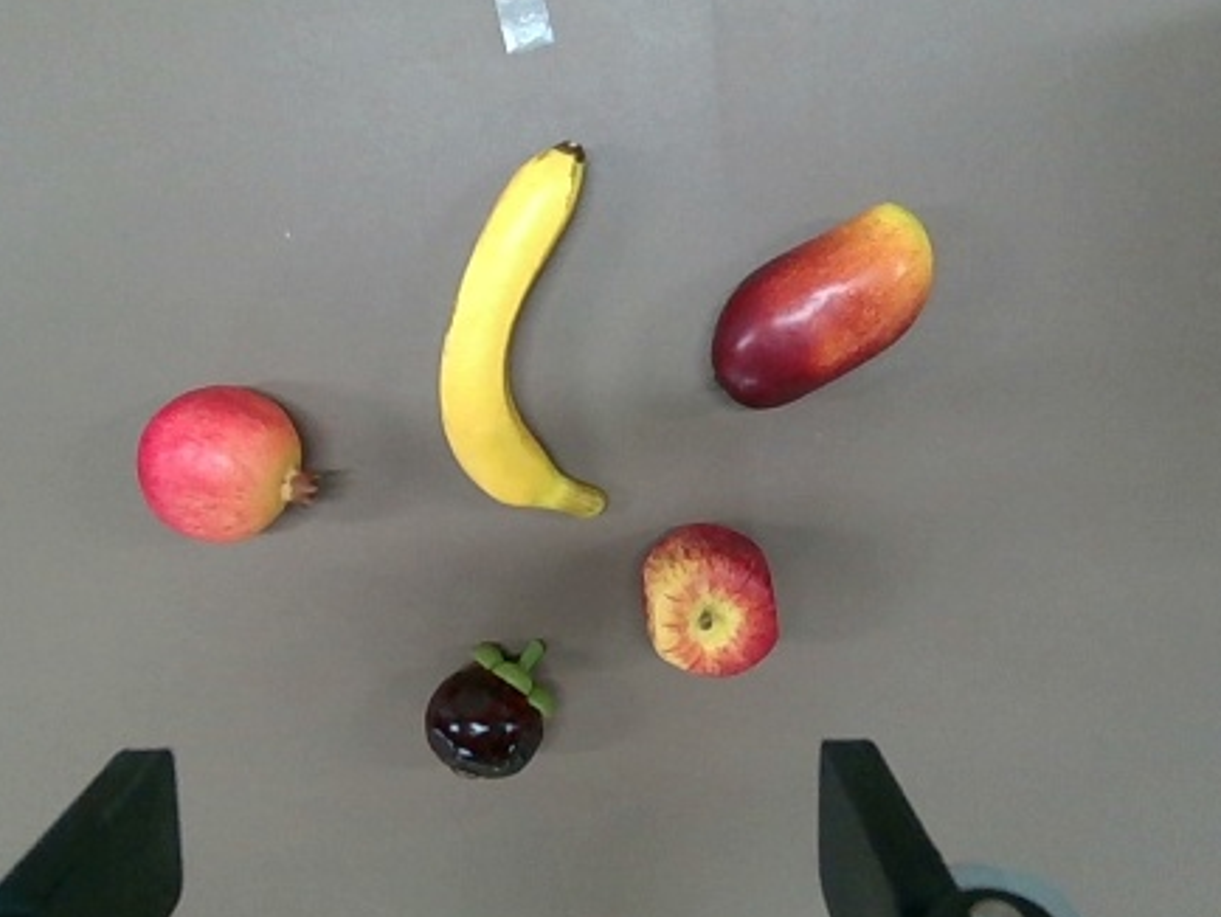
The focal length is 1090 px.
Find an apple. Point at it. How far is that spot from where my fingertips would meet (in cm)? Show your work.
Where the fingertips would meet: pixel (505, 770), depth ≈ 16.4 cm
Apple: pixel (707, 597), depth ≈ 52.1 cm
Forward = object depth - fingertip depth = 52.1 - 16.4 = 35.7 cm
Right of the fingertips ≈ 7.4 cm
Down from the fingertips ≈ 5.2 cm
Distance = √(forward² + right² + down²) = √(35.7² + 7.4² + 5.2²) = 36.8 cm
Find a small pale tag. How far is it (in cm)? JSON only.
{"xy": [524, 18], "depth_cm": 53.7}
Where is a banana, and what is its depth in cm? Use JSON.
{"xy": [499, 341], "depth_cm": 53.1}
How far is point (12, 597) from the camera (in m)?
0.601
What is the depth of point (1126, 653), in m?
0.577
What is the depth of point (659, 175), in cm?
54.7
